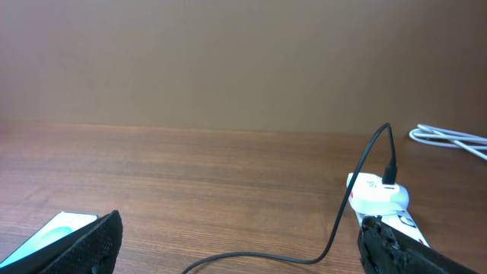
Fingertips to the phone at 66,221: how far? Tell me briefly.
roughly 14.7 inches
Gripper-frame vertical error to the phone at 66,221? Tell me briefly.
Go 7.5 inches down.
